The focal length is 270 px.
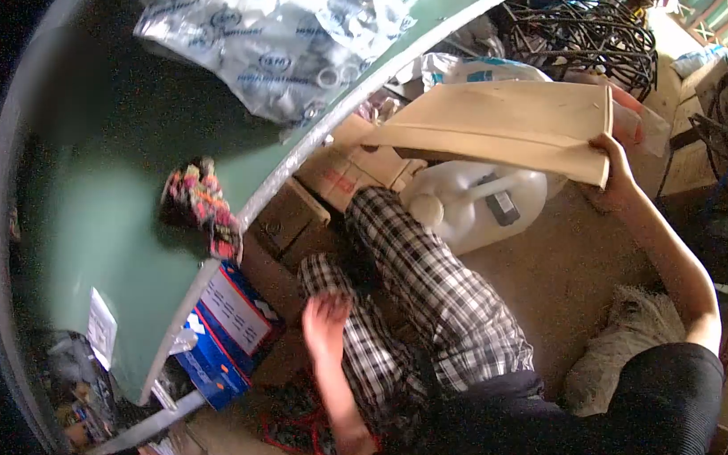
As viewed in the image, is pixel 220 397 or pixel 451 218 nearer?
pixel 451 218

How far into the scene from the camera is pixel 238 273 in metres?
0.696

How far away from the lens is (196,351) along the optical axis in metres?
0.611

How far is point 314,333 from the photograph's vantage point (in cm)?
40.3

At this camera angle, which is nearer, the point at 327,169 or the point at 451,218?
the point at 451,218

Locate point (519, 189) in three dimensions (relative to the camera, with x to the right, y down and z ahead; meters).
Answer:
(0.296, -0.077, 0.463)

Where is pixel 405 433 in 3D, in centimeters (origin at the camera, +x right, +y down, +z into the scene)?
(5.6, 33.2, 34.5)

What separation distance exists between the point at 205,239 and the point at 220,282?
0.390m

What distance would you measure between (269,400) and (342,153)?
742 mm

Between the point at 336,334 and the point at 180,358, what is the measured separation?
0.574 meters

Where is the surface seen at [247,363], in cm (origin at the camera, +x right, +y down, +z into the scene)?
(-33.6, 37.1, 64.6)

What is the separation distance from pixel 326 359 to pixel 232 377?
43.1 cm

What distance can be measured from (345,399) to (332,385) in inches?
1.33

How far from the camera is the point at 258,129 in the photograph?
38.7 centimetres

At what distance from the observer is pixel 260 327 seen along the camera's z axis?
672mm

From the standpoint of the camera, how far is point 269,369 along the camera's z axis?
65.1 centimetres

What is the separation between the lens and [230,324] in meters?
0.671

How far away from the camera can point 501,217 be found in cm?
50.1

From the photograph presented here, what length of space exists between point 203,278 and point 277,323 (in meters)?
0.348

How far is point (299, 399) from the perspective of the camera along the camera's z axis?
62.0cm
